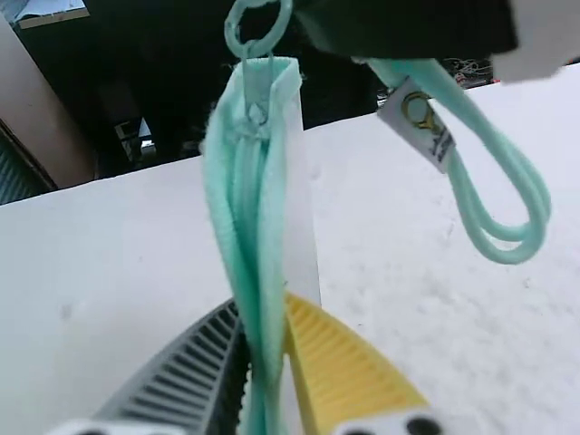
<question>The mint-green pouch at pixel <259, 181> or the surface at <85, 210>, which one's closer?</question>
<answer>the mint-green pouch at pixel <259, 181></answer>
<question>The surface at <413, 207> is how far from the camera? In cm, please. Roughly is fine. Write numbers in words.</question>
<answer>forty centimetres</answer>
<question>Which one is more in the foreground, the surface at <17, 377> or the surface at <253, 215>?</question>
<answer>the surface at <253, 215></answer>
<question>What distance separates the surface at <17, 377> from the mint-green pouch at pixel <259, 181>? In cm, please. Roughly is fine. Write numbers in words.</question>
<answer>thirty centimetres</answer>
